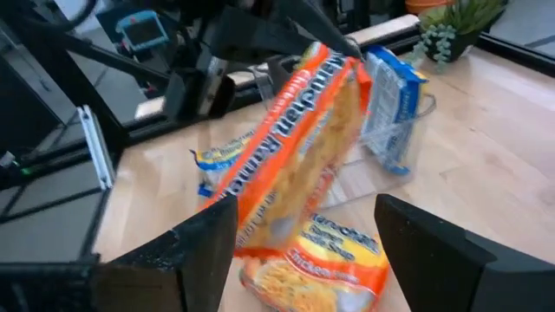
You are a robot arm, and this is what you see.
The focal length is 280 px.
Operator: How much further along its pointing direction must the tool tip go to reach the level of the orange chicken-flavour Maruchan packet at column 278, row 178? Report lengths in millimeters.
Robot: 16 millimeters
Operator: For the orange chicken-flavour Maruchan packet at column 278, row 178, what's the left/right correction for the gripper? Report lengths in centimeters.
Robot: Left 1.1 centimeters
